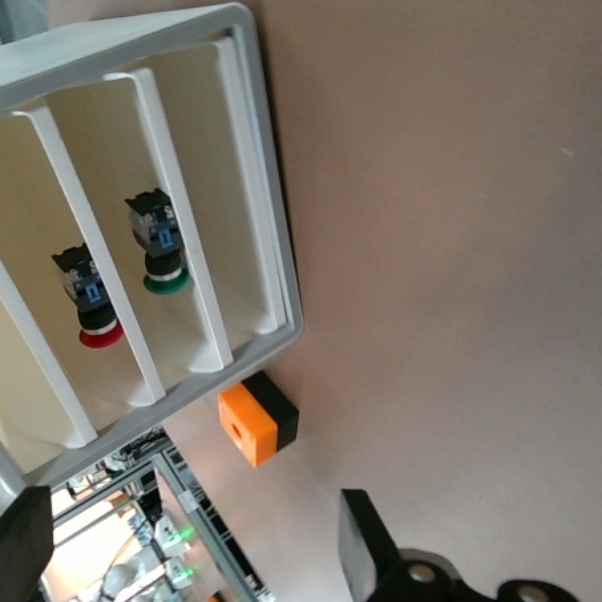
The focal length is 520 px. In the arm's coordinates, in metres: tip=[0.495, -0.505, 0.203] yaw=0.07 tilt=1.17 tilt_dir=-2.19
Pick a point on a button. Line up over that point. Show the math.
Button: at (88, 299)
Where the gripper would land: (572, 258)
Gap right in the picture: about -0.223 m
Gap up in the picture: about -0.119 m
Picture right, in the arm's axes = (cos(yaw), sin(yaw)) = (cos(0.07), sin(0.07)) = (0.998, 0.070)
Picture up, in the arm's axes = (-sin(yaw), cos(yaw)) = (-0.070, 0.998)
Move = gap right * picture right + gap up * picture up = -0.223 * (0.998, 0.070) + (-0.119) * (-0.070, 0.998) = (-0.214, -0.134) m
Target = tip + move = (0.495, -0.505) + (-0.214, -0.134) = (0.281, -0.639) m
Distance to move = sqrt((-0.214)^2 + (-0.134)^2) = 0.252 m
Lined up to begin with (within 0.02 m)? 0.252 >= 0.02, so no
